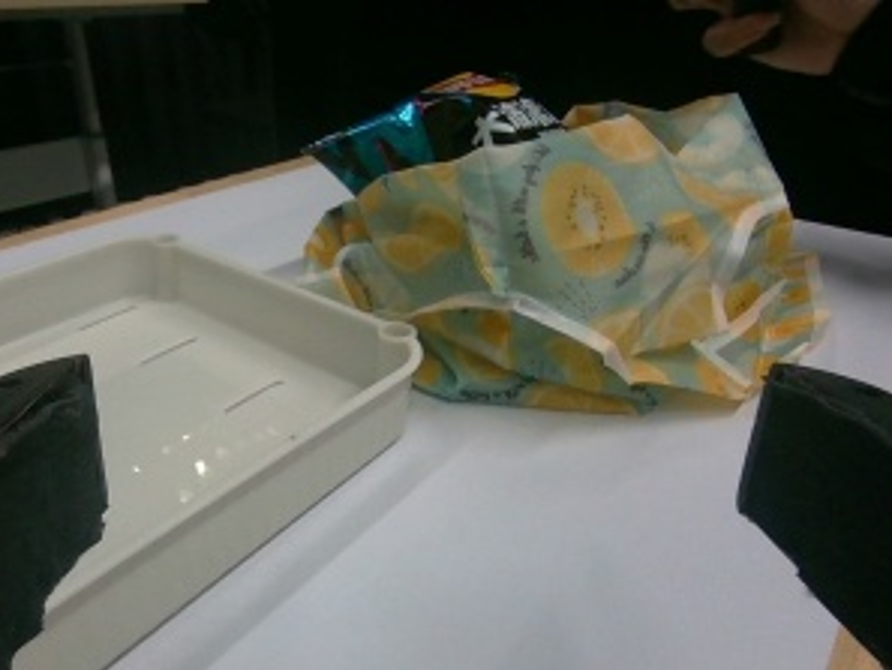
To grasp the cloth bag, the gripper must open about 12 cm.
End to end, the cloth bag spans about 25 cm.
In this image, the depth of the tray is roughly 29 cm.
